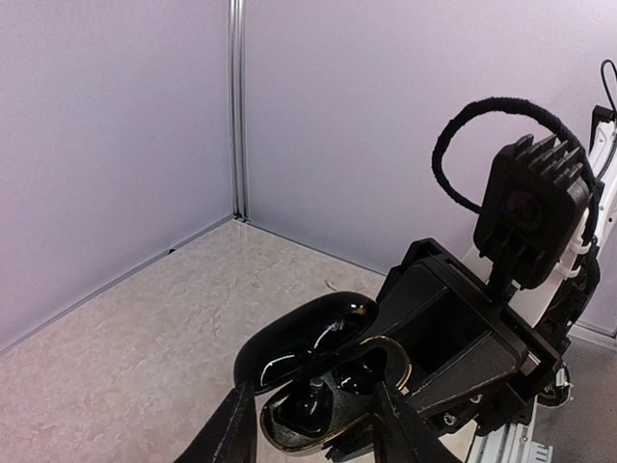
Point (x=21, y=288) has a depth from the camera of 19 inches.
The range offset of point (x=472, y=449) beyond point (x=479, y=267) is 8 inches.
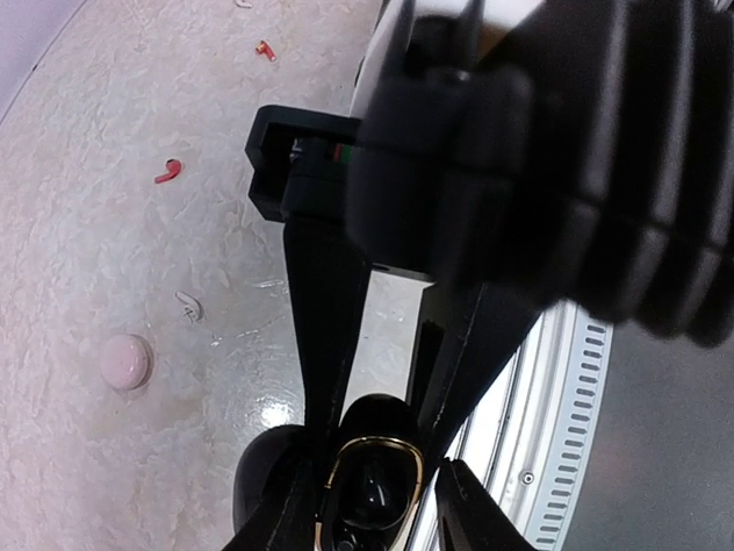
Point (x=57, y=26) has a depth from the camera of 19 inches.
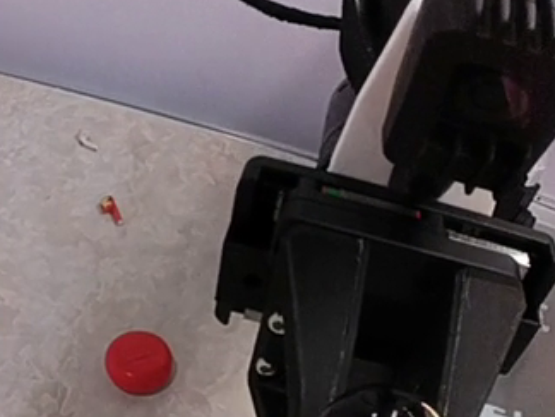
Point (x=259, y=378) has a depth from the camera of 7 inches.
